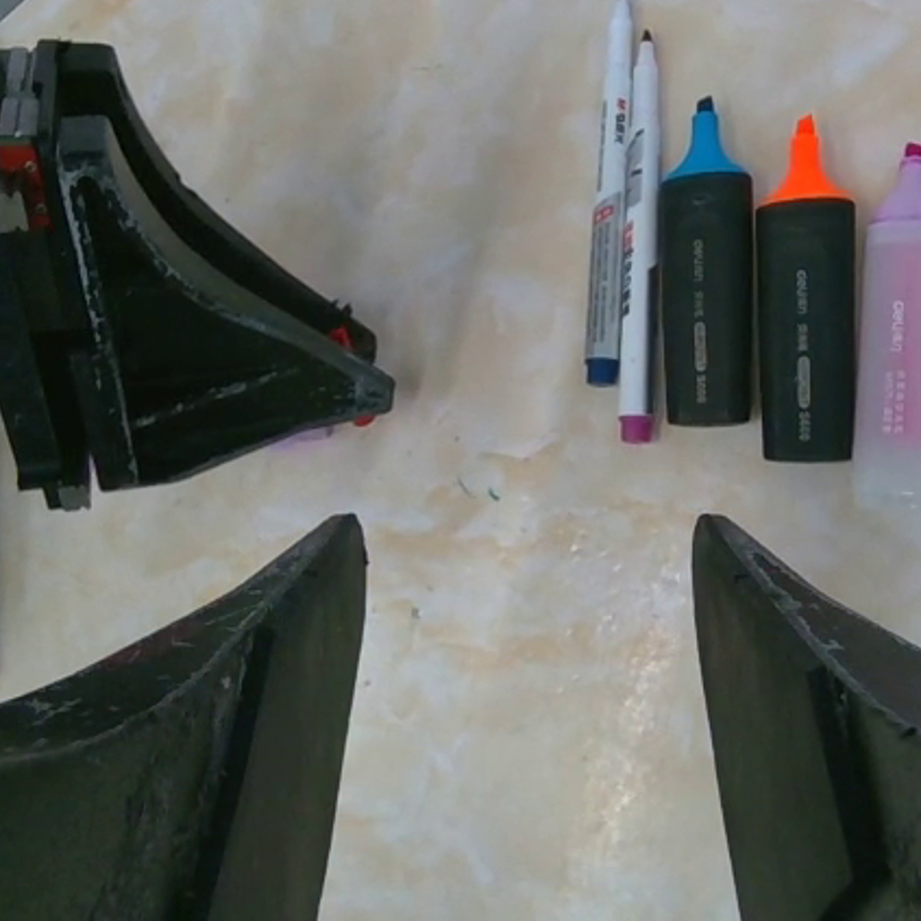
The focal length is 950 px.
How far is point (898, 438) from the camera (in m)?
0.249
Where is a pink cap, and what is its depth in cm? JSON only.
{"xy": [634, 425], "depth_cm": 28.0}
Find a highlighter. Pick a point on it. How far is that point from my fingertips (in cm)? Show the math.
Where the fingertips would meet: at (530, 535), depth ≈ 14.9 cm
Highlighter: at (808, 214), depth ≈ 26.4 cm
Ahead = object depth − fingertip depth = 26.4 − 14.9 = 11.5 cm
Right of the fingertips ≈ 7.5 cm
Down from the fingertips ≈ -7.4 cm
Distance = √(ahead² + right² + down²) = √(11.5² + 7.5² + (-7.4)²) = 15.6 cm
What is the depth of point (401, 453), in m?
0.317
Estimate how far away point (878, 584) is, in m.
0.257
